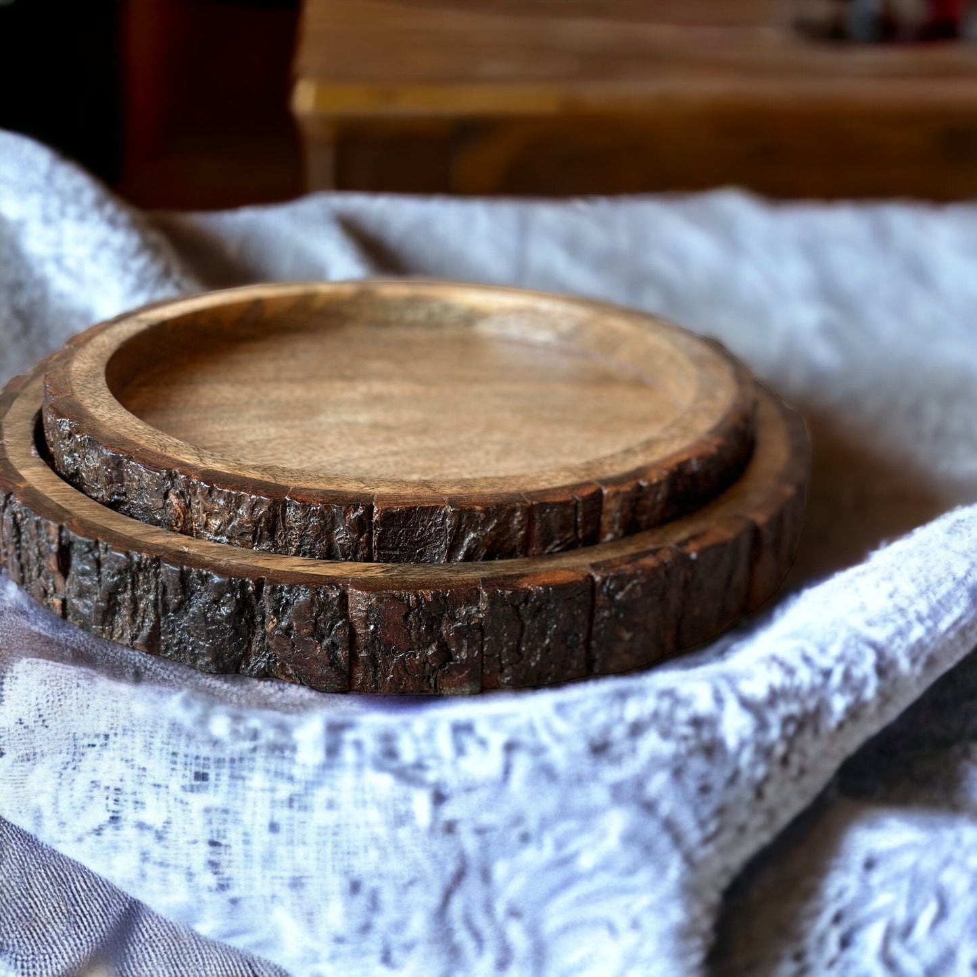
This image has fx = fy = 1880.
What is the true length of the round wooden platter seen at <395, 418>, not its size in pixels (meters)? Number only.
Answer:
0.260
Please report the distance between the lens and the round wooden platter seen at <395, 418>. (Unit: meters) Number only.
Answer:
0.702
